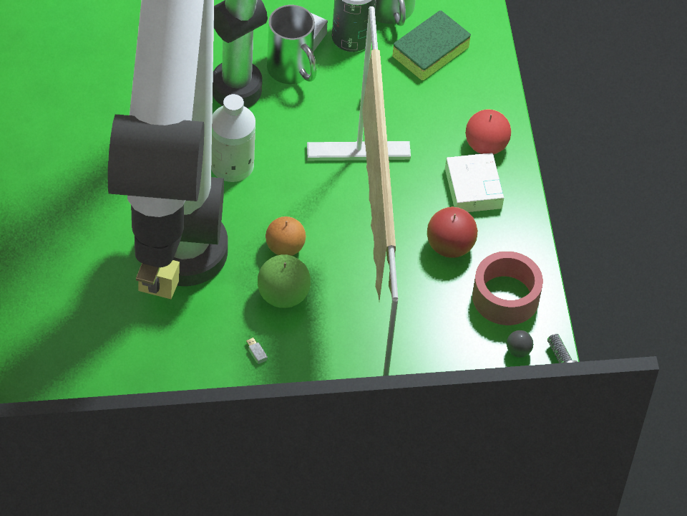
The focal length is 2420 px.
Could you estimate how far the plug located at column 256, row 351 is from the camera? I need it in m. Number only.
3.52
Find the depth of the mug located at column 291, row 45. I need it in m. Number only.
3.75
The bottle located at column 232, row 140 is how far from the camera? I need it in m. Number only.
3.63
Could you estimate how far pixel column 230, row 44 is from the camera? I need it in m. Number only.
3.69
Is pixel column 199, row 239 farther from the camera than pixel column 550, row 175, or is it the other way around?
pixel column 550, row 175
Does pixel column 210, row 276 sit beyond the 2.7 m mark from the camera?
Yes.
